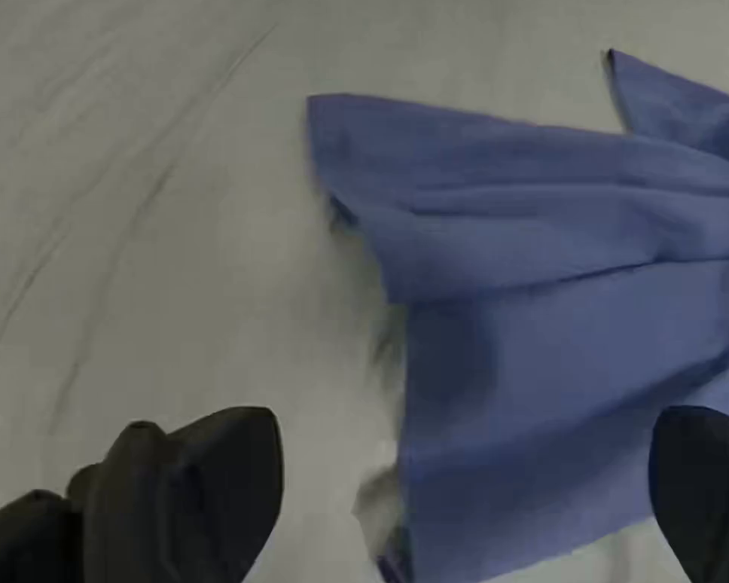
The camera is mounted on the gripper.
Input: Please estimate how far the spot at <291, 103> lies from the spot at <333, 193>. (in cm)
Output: Best guess: 6.6cm.
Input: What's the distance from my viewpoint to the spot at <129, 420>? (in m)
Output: Around 0.155m.
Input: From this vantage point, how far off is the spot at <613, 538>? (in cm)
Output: I'd say 14.6cm.
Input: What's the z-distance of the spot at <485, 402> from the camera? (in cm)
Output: Somewhere near 15.9cm.
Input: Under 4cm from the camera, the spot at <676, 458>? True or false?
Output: false
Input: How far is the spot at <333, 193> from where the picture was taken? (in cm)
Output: The camera is 19.1cm from the spot at <333, 193>.
